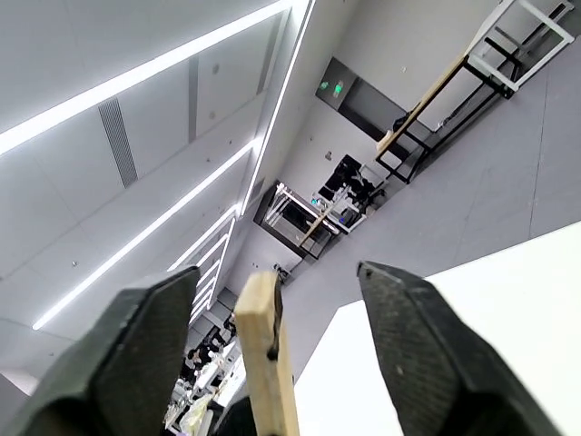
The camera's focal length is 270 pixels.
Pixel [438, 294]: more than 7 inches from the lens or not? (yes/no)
no
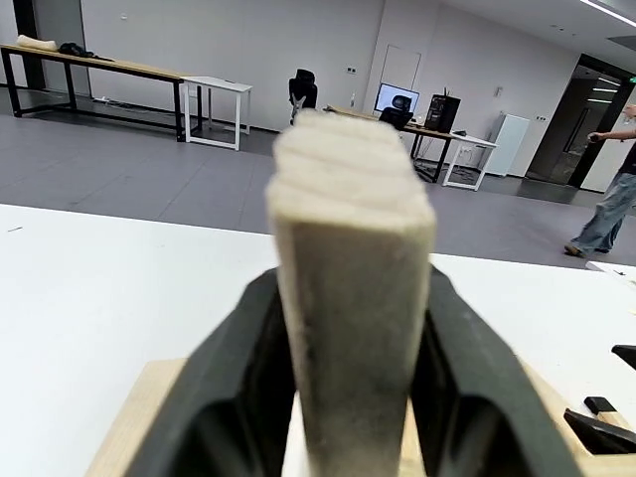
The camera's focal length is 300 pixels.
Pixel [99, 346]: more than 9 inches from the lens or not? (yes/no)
yes
